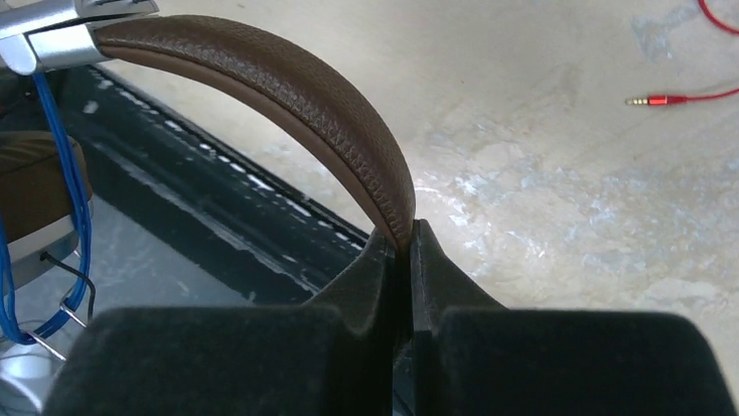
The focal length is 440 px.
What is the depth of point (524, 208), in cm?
35.2
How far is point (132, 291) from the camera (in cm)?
44.4
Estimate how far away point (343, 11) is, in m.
0.342
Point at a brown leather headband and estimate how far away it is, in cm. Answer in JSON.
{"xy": [213, 50], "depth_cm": 10.3}
